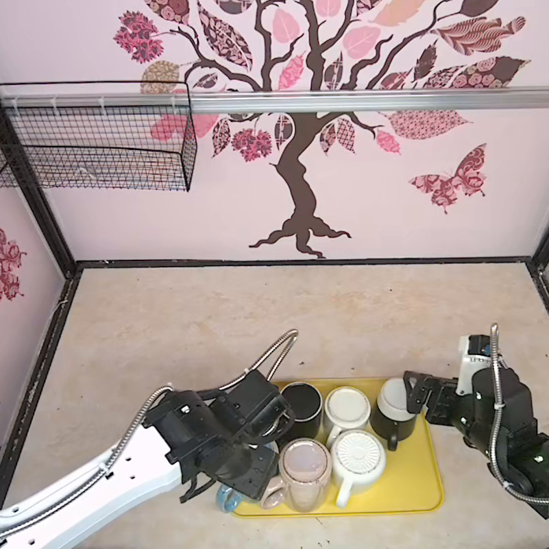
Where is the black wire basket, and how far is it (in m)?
(35, 133), 0.966 m
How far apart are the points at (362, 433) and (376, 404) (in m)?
0.07
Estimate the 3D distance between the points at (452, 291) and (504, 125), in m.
0.38
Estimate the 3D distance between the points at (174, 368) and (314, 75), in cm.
64.5
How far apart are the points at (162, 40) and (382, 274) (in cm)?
69.7
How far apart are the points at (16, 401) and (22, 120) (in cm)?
56.5
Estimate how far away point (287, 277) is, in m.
1.21
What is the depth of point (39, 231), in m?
1.14
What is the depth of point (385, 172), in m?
1.11
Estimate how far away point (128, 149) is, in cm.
81.9
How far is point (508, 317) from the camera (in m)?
1.14
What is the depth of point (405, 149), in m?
1.06
